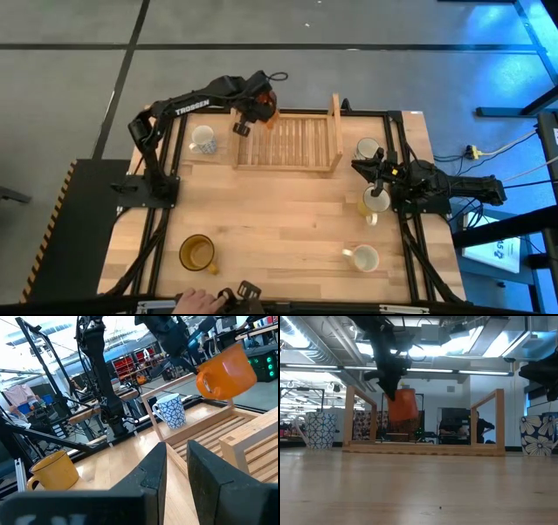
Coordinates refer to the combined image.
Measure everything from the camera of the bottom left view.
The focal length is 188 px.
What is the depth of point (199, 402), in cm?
82.5
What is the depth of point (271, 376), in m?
3.307
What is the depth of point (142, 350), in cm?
476.4
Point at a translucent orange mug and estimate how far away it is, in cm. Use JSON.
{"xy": [227, 372], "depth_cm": 39.9}
